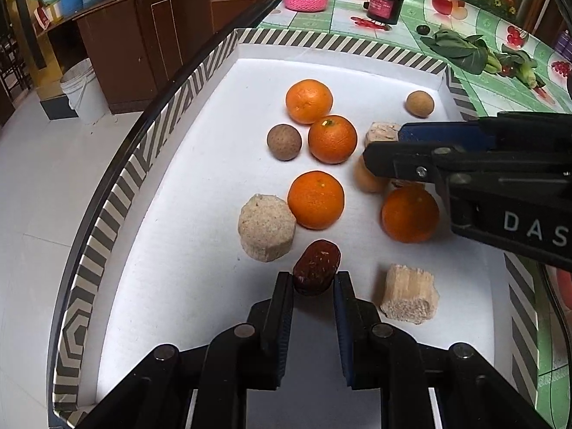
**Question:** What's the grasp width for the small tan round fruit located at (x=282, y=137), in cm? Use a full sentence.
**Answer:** The real-world width of the small tan round fruit located at (x=282, y=137) is close to 2.1 cm.

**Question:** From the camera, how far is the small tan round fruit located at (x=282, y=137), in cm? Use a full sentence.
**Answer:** Measured from the camera, the small tan round fruit located at (x=282, y=137) is 15.9 cm away.

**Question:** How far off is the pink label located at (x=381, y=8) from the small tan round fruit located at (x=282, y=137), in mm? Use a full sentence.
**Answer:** The actual distance between the small tan round fruit located at (x=282, y=137) and the pink label located at (x=381, y=8) is close to 374 mm.

